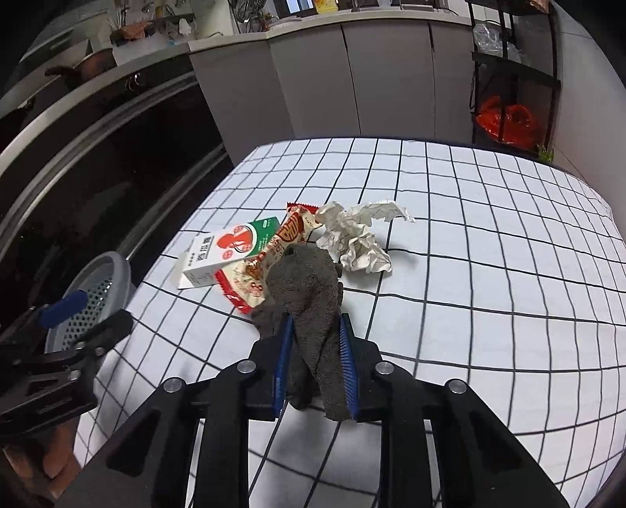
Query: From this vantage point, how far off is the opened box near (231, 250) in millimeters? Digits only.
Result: 213
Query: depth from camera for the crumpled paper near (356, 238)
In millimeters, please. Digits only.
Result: 178
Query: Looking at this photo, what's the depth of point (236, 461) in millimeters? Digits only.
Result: 41
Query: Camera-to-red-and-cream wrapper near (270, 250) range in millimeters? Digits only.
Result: 179
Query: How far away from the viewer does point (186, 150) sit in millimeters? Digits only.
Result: 584
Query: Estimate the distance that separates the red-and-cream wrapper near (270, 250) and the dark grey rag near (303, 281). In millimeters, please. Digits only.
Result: 69
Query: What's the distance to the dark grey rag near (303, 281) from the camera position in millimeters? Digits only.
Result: 119
